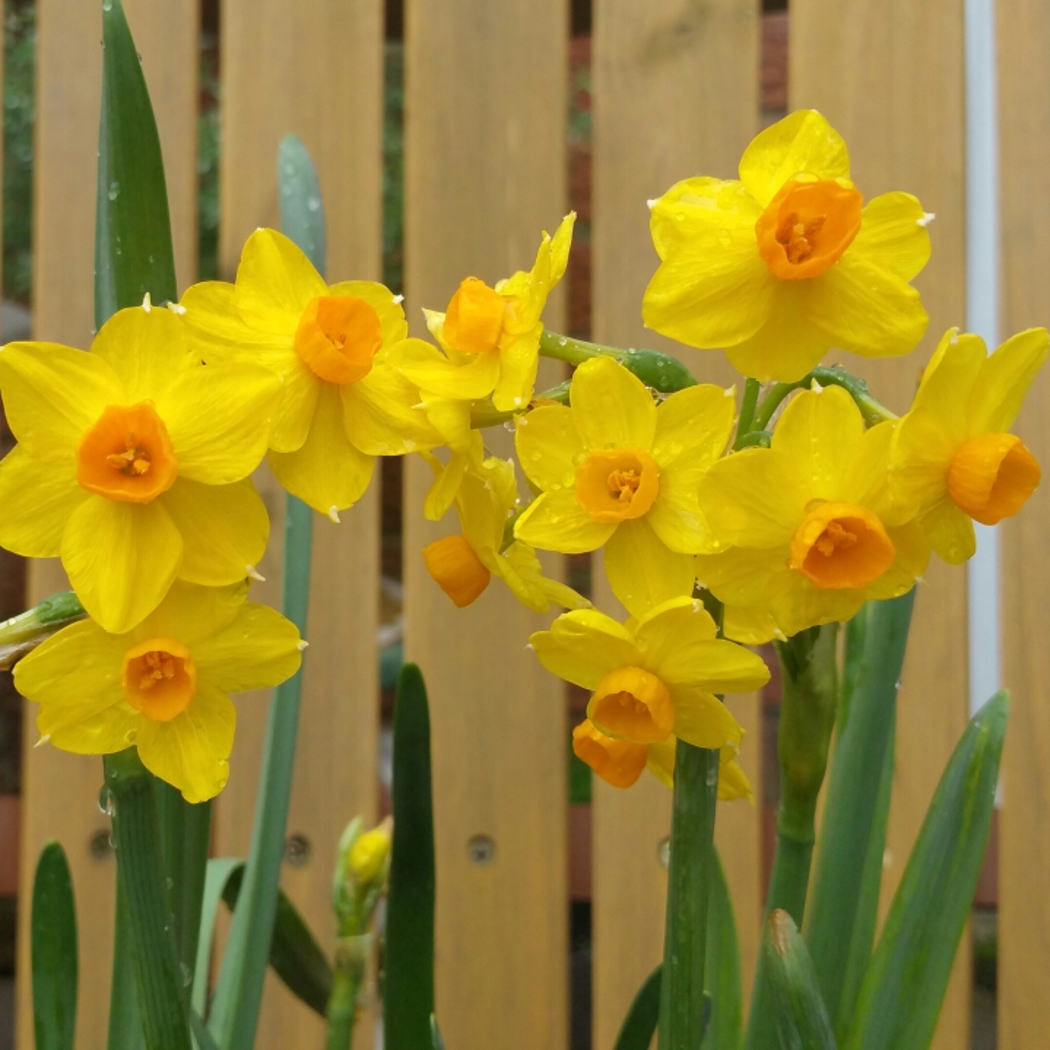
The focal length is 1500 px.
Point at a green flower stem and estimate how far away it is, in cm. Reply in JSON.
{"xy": [824, 380], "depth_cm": 23.0}
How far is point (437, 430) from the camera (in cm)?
22.5
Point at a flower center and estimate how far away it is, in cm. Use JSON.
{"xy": [808, 227], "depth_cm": 21.3}
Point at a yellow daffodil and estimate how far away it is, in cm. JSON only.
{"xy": [789, 259], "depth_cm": 21.2}
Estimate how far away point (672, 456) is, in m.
0.220
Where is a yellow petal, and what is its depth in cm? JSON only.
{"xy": [120, 558], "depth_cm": 20.6}
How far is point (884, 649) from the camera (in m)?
0.308
